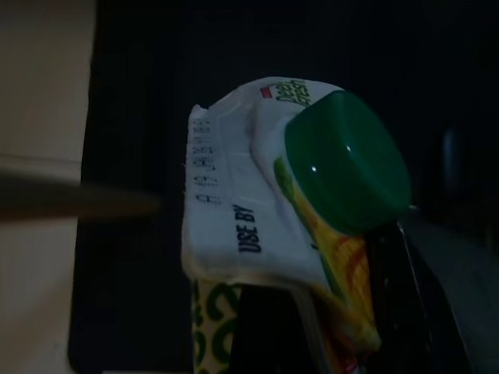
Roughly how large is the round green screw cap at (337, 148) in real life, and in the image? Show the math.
True span ≈ 2.6 cm
Opposite edges: (311, 105), (383, 224)
Apparent span = √((383 - 311)² + (224 - 105)²) = 139 px
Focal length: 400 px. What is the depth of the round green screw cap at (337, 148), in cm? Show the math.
Depth = focal length · true span / apparent span = 400 · 2.6 / 139 = 7.5 cm
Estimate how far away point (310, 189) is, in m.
0.072
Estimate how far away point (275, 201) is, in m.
0.070
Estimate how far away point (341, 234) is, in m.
0.074
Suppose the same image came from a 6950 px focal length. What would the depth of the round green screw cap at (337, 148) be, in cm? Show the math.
Depth = focal length · true span / apparent span = 6950 · 2.6 / 139 = 130.0 cm
